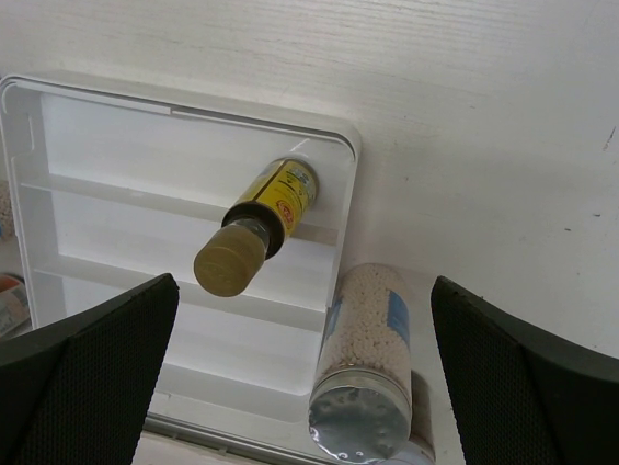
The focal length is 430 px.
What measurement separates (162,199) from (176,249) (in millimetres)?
48

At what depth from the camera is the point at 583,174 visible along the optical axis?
0.991 ft

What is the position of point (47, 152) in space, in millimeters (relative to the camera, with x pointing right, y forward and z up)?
(-224, 370, 68)

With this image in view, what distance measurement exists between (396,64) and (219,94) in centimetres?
13.5

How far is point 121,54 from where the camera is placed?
0.34 metres

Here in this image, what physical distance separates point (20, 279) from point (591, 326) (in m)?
0.53

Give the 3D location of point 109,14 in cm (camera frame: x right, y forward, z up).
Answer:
(-15.1, 32.6, 16.4)

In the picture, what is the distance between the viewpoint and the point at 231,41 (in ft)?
1.04

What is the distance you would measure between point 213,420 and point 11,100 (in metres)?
0.35

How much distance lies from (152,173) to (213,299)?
0.12 m

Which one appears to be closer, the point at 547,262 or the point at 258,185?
the point at 258,185

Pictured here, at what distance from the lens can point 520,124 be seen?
0.979ft

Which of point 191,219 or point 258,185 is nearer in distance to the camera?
point 258,185

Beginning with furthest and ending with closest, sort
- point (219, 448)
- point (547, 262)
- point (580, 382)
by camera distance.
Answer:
point (219, 448)
point (547, 262)
point (580, 382)

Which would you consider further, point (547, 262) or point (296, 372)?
point (296, 372)

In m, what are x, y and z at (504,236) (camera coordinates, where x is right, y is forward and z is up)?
(0.152, 0.329, -0.003)

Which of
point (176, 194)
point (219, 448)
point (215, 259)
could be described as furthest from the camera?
point (219, 448)

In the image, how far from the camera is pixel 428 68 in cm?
29.7

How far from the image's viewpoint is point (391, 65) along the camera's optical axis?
30.1 centimetres

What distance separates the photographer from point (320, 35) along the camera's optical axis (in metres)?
0.30

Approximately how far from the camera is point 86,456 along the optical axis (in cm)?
9.5

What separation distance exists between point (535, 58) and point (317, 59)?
0.487 ft

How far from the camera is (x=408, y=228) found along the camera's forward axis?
13.47 inches
